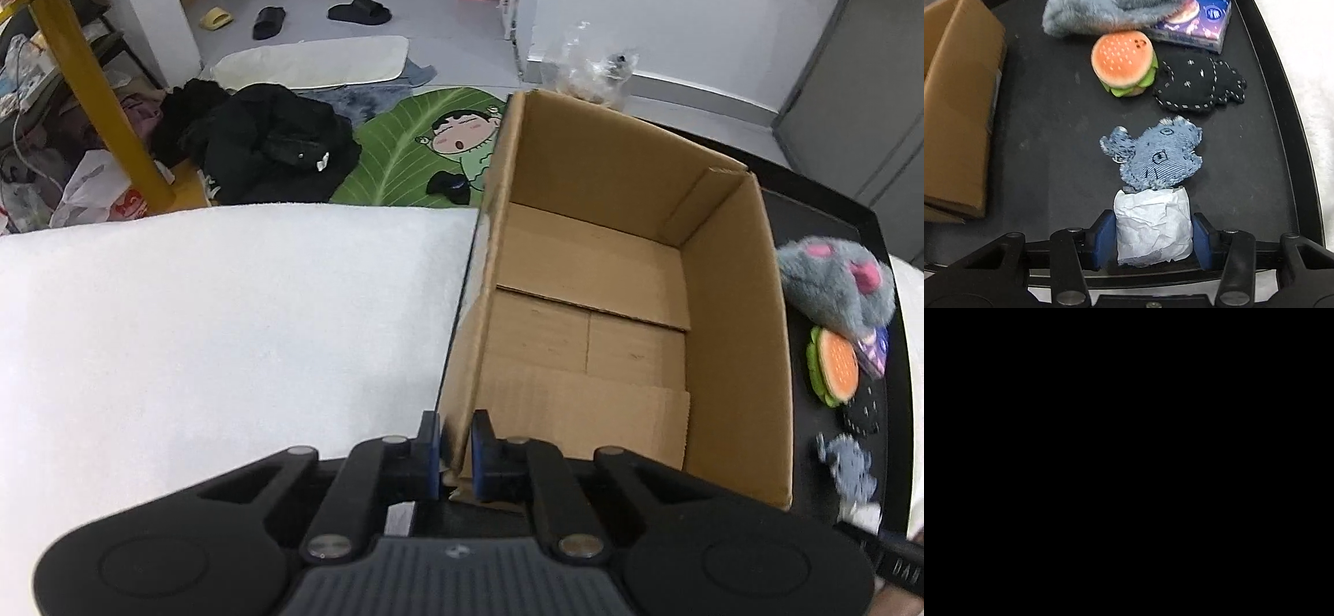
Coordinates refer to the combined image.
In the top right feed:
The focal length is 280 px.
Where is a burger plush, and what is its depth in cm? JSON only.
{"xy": [1125, 63], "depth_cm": 19.4}
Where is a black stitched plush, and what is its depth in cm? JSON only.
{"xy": [1200, 84], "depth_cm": 19.6}
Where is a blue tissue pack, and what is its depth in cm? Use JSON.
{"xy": [1200, 21], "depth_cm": 20.5}
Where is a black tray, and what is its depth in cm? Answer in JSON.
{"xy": [1055, 113], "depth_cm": 22.6}
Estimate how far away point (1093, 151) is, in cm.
20.7
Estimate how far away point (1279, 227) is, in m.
0.17
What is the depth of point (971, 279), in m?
0.05
